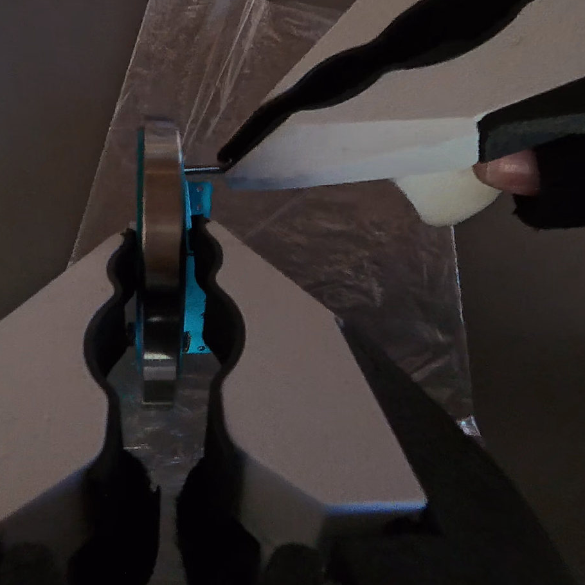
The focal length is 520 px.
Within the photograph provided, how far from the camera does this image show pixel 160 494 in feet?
0.593

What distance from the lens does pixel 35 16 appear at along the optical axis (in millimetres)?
258

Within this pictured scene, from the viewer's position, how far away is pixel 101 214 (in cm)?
22.1

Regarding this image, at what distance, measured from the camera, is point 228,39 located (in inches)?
11.53

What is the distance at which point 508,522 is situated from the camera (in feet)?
0.240

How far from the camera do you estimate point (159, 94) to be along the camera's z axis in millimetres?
261

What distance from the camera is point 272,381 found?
0.086 m

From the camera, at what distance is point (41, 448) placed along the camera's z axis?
0.067m

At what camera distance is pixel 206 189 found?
0.486 feet
